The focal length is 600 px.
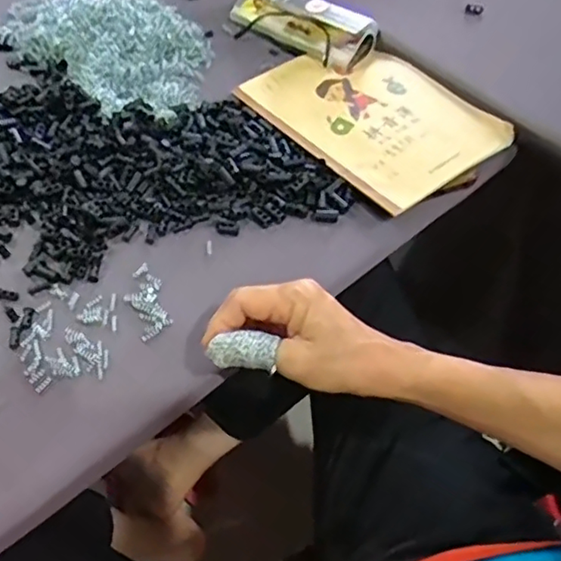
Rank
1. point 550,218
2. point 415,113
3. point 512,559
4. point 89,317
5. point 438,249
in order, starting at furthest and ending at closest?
point 438,249
point 550,218
point 415,113
point 89,317
point 512,559

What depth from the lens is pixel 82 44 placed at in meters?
0.620

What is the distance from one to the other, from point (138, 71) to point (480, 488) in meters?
0.487

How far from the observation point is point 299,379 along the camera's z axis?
1.214 ft

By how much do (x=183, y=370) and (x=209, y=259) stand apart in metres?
0.102

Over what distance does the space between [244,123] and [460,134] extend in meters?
0.188

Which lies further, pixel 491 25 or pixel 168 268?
pixel 491 25

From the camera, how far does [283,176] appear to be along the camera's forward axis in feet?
1.676

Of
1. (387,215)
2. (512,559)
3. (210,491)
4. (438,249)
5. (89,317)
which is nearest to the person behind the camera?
(512,559)

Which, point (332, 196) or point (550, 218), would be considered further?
point (550, 218)

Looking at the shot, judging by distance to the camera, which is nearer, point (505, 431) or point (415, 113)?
point (505, 431)

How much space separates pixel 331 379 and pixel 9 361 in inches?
9.07

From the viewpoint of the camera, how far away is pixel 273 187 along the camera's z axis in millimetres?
508

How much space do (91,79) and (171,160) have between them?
0.475 feet

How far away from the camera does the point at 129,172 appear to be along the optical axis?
516 mm

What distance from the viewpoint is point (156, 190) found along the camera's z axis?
507 millimetres

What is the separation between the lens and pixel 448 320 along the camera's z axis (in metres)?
0.784

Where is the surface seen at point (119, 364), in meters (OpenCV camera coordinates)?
(-0.114, 0.060, 0.415)

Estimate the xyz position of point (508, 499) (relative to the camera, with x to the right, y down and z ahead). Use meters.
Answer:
(0.171, 0.165, 0.446)

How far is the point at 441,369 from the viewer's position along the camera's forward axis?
374 mm

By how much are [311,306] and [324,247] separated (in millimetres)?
133

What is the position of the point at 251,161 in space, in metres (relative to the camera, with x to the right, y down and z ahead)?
(-0.025, -0.099, 0.520)

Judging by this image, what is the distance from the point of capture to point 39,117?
0.549 m
